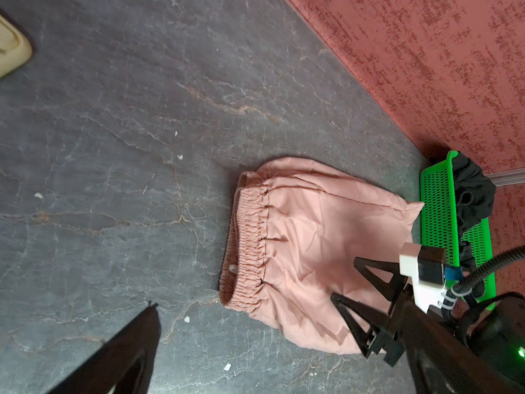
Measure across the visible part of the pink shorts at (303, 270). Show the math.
True size ≈ 27.8 cm
Endpoints: (282, 332), (338, 171)
Apparent size = √((338 − 282)² + (332 − 171)²) = 170 px
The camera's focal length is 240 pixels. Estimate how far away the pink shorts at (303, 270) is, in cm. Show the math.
Depth = focal length × true size ÷ apparent size = 240 × 27.8 ÷ 170 = 39.2 cm
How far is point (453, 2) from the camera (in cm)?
45.5
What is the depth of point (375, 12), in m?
0.51
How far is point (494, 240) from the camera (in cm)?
77.5
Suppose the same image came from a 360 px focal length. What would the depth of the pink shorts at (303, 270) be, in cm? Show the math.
Depth = focal length × true size ÷ apparent size = 360 × 27.8 ÷ 170 = 58.9 cm
